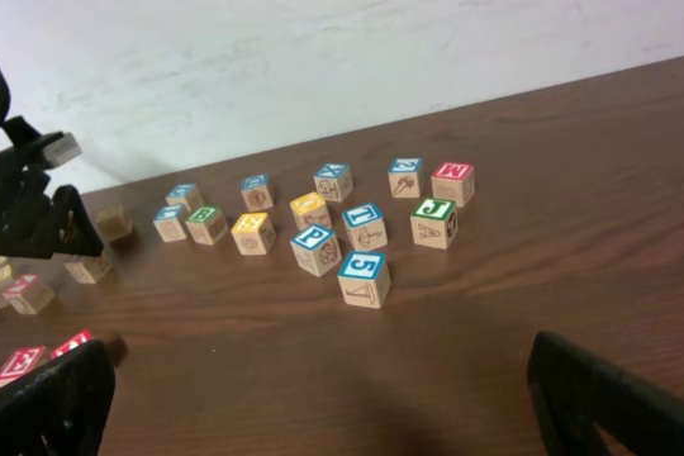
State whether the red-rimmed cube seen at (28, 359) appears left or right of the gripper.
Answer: Left.
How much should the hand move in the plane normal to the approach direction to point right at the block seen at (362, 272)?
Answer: Right 3.6 cm / down 8.6 cm.
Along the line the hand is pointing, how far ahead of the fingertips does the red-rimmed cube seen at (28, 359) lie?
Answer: 17.4 cm.
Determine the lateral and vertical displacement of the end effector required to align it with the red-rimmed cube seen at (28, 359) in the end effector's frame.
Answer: Left 22.4 cm / down 15.7 cm.
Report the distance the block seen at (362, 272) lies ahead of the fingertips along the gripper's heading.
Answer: 18.9 cm.
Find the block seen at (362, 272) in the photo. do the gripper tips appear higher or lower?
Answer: Lower.
